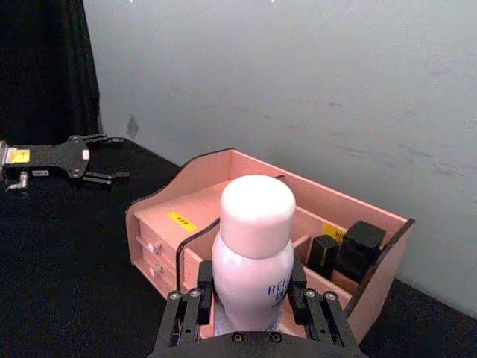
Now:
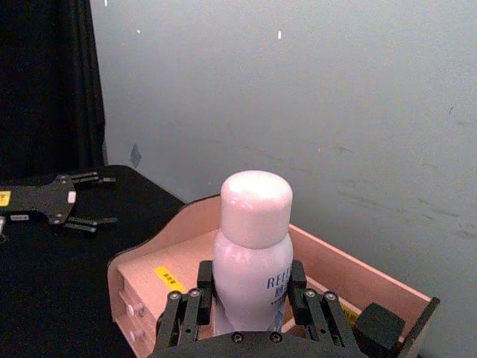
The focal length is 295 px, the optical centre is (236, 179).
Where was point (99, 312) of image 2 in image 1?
[118, 258]
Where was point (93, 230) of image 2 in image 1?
[109, 182]
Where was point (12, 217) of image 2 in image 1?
[33, 172]
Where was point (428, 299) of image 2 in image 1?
[405, 220]
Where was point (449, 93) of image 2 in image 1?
[425, 46]
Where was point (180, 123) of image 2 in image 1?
[178, 91]
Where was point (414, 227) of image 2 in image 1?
[396, 169]
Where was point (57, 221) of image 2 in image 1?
[75, 175]
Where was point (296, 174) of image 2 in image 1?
[290, 131]
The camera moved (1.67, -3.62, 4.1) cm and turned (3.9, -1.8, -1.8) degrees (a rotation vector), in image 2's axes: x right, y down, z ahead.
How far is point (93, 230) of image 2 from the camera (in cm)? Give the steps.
Match in image 1: (109, 182)
Lens distortion: small
Corrected for the turn = (109, 182) rotated by (-3.9, 1.8, 1.8) degrees = (119, 198)
Disparity in y = 198 - 230 = -32 px
Pixels from centre = 198 - 179 = 19 px
Depth = (focal length × move down - pixels from centre × move ahead) / disparity = (295 × (-3.62) - 19 × 4.1) / (-32) = (-1067.9 - 77.9) / (-32) = -1145.8 / (-32) = 35.8 cm
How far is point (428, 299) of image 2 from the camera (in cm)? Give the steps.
Match in image 1: (405, 220)
Lens distortion: small
Corrected for the turn = (405, 220) rotated by (-3.9, 1.8, 1.8) degrees = (418, 247)
Disparity in y = 247 - 299 = -52 px
Pixels from centre = 247 - 179 = 68 px
Depth = (focal length × move down - pixels from centre × move ahead) / disparity = (295 × (-3.62) - 68 × 4.1) / (-52) = (-1067.9 - 278.8) / (-52) = -1346.7 / (-52) = 25.9 cm
